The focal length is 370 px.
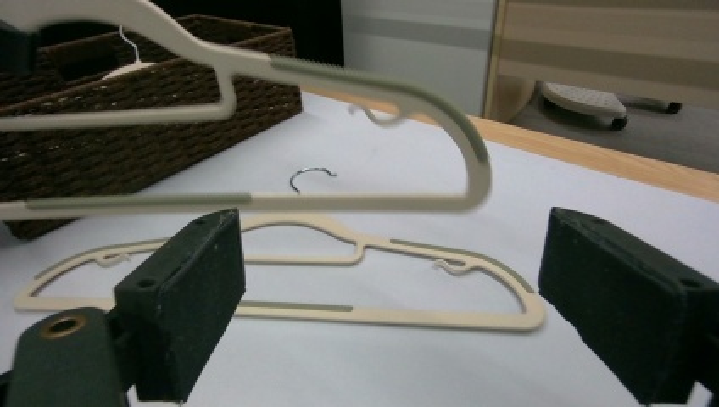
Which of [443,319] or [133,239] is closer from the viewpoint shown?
[443,319]

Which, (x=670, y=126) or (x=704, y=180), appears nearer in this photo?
(x=704, y=180)

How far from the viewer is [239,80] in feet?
1.529

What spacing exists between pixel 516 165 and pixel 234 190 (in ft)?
1.031

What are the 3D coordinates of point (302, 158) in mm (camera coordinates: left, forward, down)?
(69, 457, -55)

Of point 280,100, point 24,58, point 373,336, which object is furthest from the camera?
point 280,100

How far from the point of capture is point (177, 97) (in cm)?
41.6

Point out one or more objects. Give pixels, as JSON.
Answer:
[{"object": "lifted hanger", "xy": [339, 85]}]

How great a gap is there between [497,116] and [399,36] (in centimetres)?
54.5

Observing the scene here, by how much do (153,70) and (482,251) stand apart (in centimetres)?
37.8

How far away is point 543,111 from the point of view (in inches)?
71.92

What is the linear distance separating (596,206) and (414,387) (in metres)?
0.249

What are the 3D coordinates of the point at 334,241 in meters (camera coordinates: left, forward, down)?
(0.022, 0.333, 0.035)

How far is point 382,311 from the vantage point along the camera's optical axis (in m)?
0.267

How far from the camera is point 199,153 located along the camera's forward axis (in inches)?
18.01

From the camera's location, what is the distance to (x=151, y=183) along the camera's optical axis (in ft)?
1.419

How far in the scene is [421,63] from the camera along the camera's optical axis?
1.564 meters

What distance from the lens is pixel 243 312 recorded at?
27.3 cm
